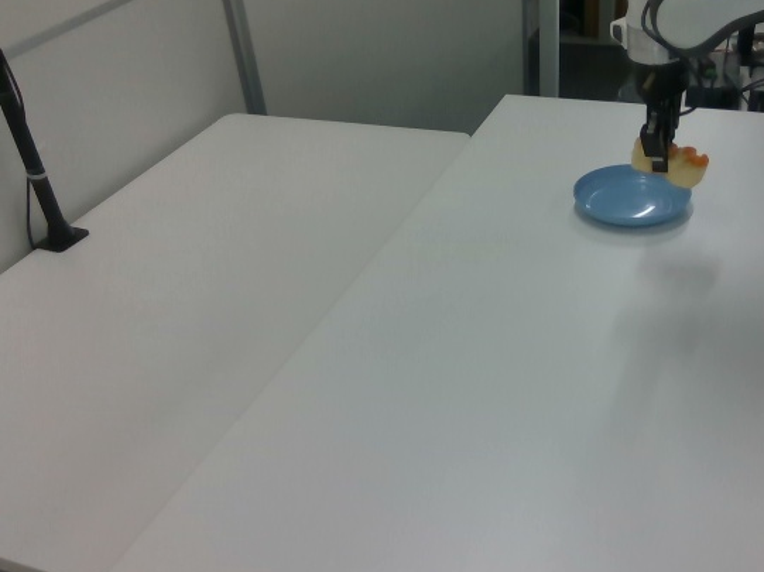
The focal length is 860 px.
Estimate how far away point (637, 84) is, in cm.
118.2
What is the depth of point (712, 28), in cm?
97.1
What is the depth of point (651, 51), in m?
1.125
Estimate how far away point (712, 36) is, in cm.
97.8
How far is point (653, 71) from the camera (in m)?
1.167
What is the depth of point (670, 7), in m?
0.978
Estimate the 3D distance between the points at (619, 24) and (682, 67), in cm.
10.7
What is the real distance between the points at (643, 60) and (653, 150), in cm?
13.9
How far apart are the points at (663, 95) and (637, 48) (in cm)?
7.5
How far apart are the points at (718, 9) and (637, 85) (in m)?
0.232
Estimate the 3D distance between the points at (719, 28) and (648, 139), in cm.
23.8
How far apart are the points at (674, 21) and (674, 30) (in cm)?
1.0
